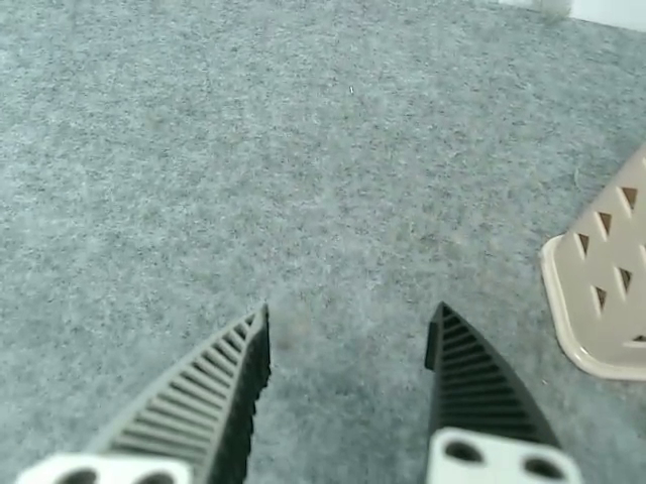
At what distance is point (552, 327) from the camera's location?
201mm

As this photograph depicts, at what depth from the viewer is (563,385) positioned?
0.187 m

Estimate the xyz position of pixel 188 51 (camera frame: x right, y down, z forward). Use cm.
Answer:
(-8.3, -11.9, 28.4)

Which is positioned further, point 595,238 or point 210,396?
point 595,238

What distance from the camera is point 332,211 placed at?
8.86 inches

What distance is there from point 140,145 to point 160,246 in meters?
0.065

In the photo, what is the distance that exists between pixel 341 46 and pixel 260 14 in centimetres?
6.2

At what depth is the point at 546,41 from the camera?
12.10 inches

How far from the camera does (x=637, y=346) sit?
0.558 ft

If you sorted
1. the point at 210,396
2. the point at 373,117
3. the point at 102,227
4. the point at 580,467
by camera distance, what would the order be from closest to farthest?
the point at 210,396 → the point at 580,467 → the point at 102,227 → the point at 373,117

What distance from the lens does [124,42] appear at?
0.286 m

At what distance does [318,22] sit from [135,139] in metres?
0.148

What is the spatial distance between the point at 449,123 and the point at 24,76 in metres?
0.248

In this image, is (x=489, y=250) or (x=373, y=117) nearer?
(x=489, y=250)

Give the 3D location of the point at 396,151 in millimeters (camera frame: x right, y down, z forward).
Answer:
(41, -50, 248)

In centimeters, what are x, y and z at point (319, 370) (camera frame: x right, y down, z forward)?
(-0.1, 5.1, 18.3)

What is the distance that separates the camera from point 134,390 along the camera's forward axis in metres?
0.175

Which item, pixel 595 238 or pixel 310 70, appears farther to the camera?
pixel 310 70

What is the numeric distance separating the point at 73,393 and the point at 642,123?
0.327 metres

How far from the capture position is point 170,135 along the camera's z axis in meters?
0.245

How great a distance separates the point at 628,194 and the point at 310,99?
168 millimetres

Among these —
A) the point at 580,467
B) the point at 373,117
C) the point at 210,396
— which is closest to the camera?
the point at 210,396

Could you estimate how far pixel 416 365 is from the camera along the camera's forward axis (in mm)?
188
